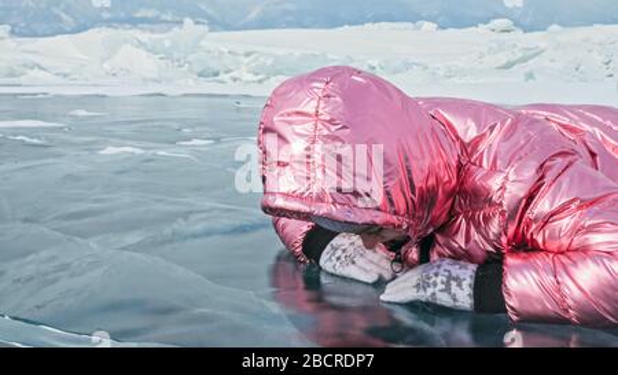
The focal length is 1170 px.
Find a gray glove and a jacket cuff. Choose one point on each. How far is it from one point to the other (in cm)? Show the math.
Gray glove: at (436, 285), depth ≈ 206.2 cm
Jacket cuff: at (489, 289), depth ≈ 201.5 cm
Offset across the image ≈ 8.7 cm
Depth offset = 206.2 − 201.5 = 4.7 cm
Distance = √(offset across the image² + depth offset²) = √(8.7² + 4.7²) = 9.9 cm
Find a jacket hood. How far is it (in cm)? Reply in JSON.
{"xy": [355, 153], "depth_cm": 189.1}
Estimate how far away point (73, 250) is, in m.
2.45
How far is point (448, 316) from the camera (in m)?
2.04
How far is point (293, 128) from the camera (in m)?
1.93
